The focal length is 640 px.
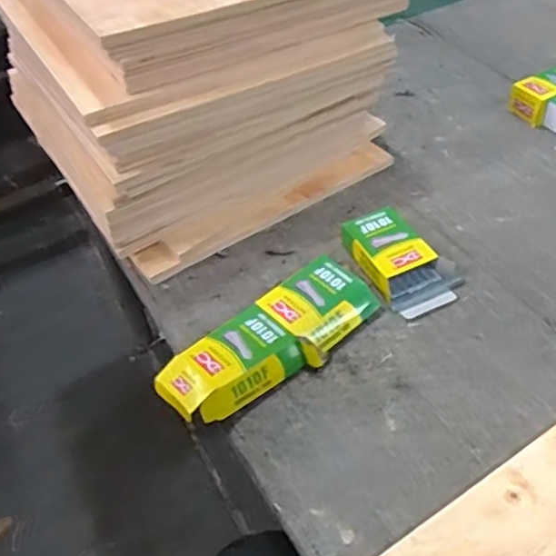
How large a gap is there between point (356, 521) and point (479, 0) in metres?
1.182

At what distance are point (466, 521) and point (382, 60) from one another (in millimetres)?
547

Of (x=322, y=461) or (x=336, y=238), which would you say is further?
(x=336, y=238)

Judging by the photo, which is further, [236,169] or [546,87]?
[546,87]

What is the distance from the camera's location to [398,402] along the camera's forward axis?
0.679 meters

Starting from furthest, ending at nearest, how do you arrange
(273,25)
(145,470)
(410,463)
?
(145,470) → (273,25) → (410,463)

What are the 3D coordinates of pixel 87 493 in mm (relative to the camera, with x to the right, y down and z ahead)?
(-339, 380, 1223)

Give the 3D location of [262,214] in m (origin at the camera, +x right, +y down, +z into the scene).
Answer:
(-0.021, -0.088, 0.870)

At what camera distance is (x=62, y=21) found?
0.868 metres

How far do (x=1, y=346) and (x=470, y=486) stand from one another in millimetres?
1185

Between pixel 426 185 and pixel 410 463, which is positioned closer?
pixel 410 463

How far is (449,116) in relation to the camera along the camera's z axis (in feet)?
3.387

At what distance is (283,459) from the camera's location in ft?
2.130

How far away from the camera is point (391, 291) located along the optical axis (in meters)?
0.765

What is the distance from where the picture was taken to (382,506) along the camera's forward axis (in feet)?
1.998

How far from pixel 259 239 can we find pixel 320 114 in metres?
0.188

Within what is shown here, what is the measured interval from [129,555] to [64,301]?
625mm

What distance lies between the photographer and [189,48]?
694mm

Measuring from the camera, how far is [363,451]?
64.7 centimetres

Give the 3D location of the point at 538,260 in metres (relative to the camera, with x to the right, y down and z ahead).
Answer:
(0.326, -0.024, 0.792)

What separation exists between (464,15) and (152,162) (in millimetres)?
874

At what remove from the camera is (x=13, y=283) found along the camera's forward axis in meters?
1.619

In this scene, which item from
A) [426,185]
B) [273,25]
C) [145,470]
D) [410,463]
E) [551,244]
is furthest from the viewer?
[145,470]
